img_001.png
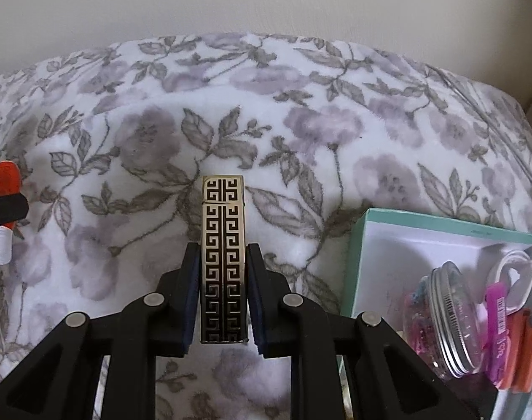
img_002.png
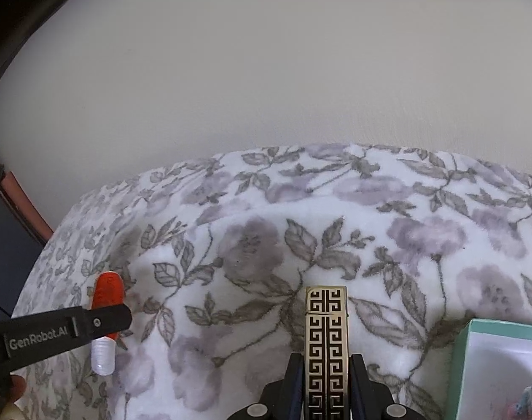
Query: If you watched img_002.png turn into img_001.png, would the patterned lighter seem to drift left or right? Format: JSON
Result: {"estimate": "left"}
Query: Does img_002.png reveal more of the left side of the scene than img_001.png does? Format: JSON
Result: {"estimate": "yes"}
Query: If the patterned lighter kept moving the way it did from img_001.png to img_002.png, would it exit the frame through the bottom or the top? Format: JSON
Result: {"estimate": "the bottom"}
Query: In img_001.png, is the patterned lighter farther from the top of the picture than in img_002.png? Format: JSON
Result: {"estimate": "no"}
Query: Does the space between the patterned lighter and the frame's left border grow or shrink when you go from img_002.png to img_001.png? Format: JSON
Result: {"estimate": "shrink"}
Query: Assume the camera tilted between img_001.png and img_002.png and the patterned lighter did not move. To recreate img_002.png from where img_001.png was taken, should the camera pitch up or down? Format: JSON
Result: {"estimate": "up"}
